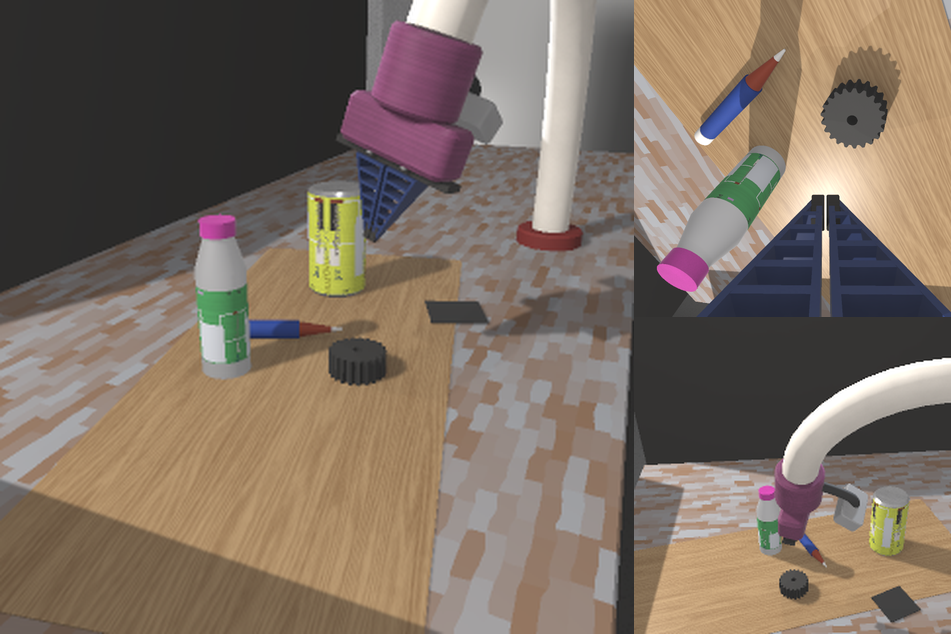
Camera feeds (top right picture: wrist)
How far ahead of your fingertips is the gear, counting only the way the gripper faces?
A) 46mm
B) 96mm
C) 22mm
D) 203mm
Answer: B) 96mm
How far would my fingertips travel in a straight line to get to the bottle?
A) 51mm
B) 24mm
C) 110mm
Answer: C) 110mm
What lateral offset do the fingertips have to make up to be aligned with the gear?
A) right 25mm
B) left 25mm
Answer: A) right 25mm
